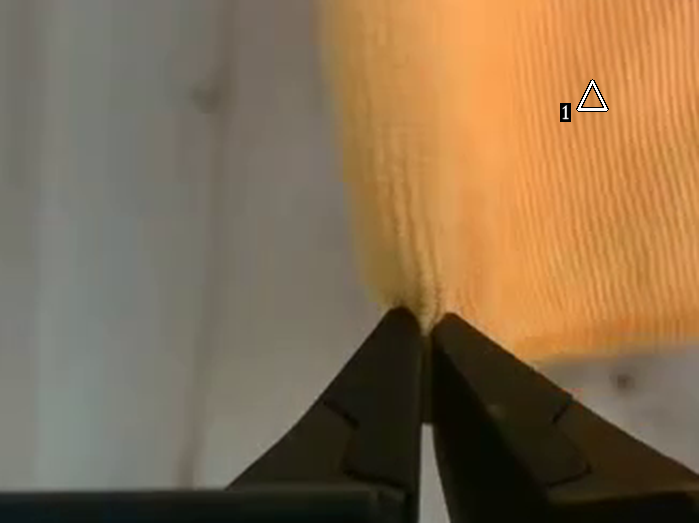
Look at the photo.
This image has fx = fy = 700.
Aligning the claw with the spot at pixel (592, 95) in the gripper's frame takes 4 cm right and 3 cm up.
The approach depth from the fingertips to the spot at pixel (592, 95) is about 6 cm.
